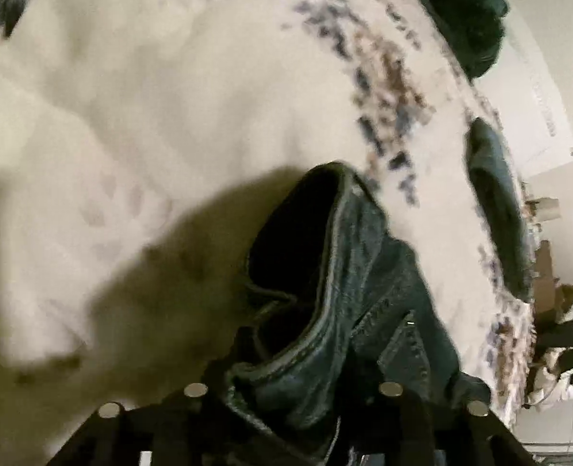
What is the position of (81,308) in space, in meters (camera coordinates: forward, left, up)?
(0.098, 0.087, -0.030)

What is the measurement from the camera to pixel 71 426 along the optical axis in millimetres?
80

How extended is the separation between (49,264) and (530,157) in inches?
88.34

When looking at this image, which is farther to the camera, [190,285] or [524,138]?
[524,138]

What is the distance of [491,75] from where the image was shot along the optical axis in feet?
4.157

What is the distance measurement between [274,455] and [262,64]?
0.742 ft

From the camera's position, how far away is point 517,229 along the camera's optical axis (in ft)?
1.336

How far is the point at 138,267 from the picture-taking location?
118mm

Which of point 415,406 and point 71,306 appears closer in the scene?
point 415,406

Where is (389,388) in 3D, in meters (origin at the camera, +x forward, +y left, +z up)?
(0.077, -0.032, -0.047)

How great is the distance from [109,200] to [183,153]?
0.150ft

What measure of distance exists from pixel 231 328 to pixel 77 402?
0.085m

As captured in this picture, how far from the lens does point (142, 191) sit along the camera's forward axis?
0.126 meters

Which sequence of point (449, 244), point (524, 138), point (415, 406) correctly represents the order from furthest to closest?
point (524, 138), point (449, 244), point (415, 406)

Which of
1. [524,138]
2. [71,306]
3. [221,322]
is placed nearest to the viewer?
[71,306]

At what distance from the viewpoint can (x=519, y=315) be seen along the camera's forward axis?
537mm

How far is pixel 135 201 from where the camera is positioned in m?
0.123

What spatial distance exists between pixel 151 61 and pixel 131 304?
13.7 cm

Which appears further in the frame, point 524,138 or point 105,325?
point 524,138

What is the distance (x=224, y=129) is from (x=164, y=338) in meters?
0.117

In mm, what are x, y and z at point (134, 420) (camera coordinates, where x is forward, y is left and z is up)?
(64, 45, -53)

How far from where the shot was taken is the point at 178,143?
14.2 centimetres

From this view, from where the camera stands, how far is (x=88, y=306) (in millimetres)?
100
